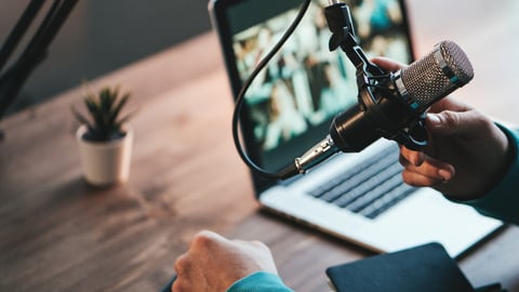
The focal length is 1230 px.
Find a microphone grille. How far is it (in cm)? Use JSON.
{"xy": [437, 75], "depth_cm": 113.4}
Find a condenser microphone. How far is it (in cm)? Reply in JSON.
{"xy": [394, 106], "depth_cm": 114.8}
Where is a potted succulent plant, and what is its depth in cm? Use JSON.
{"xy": [105, 137], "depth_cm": 157.4}
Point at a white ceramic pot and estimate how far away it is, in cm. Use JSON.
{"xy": [105, 158], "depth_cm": 156.9}
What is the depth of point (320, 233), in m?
1.461
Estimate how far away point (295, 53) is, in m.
1.552
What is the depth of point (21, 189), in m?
1.607
